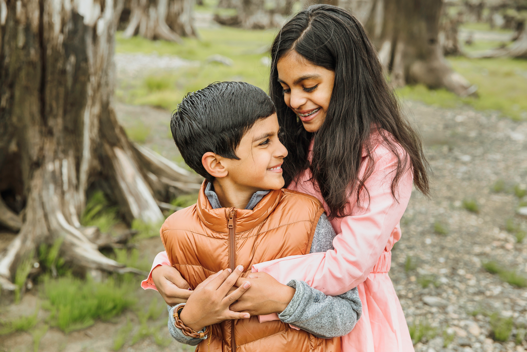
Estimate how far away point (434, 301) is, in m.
2.934
